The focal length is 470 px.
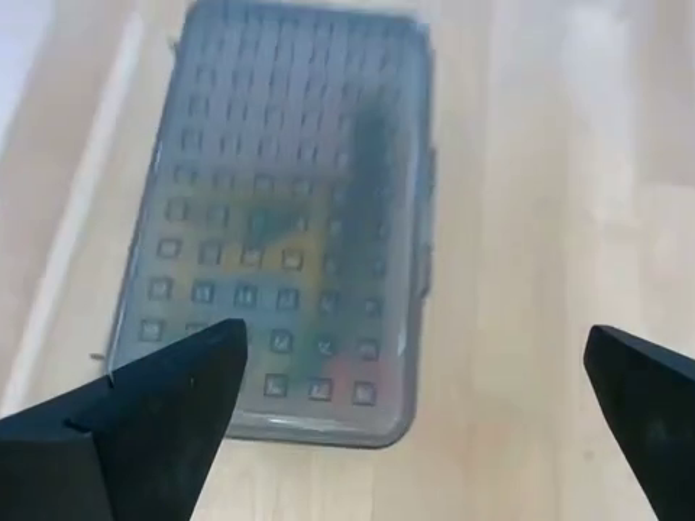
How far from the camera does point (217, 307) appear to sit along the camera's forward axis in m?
0.193

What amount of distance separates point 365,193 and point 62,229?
0.575ft

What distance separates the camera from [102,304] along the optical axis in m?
0.255

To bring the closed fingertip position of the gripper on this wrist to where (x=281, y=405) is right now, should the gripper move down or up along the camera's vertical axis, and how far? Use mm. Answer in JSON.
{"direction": "down", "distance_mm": 36}

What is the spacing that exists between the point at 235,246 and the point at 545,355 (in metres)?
0.170

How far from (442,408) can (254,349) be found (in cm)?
10.8

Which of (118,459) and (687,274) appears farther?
(687,274)

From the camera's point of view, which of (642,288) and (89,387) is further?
(642,288)

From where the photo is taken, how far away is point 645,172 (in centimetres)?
27.5

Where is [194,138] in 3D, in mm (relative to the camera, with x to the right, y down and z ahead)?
(-68, -54, 213)

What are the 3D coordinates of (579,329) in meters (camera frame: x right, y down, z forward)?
(0.128, 0.038, 0.249)

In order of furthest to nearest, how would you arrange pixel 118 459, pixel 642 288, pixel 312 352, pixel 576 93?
pixel 576 93 > pixel 642 288 > pixel 312 352 > pixel 118 459

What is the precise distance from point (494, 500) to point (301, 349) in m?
0.130

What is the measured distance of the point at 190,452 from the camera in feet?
0.274

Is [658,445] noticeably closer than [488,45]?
Yes

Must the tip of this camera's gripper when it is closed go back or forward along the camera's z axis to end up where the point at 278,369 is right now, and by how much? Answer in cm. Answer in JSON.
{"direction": "forward", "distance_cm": 7.7}

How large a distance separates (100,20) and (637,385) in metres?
0.343

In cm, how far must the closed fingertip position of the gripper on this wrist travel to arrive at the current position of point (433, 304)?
14.9

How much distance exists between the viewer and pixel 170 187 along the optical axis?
20.7 cm

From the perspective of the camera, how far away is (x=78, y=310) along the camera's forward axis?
0.834ft

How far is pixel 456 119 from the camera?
0.935ft

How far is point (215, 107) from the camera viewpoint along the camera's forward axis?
0.217m

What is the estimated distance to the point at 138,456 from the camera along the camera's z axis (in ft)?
0.227

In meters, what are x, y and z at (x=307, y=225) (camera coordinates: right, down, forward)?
(-0.017, -0.015, 0.201)

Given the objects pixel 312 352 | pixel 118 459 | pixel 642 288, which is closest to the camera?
pixel 118 459

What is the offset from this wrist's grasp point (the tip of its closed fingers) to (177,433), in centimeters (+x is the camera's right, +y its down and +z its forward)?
(-4.5, 0.9, -2.9)

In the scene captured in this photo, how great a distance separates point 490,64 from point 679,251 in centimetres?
16.2
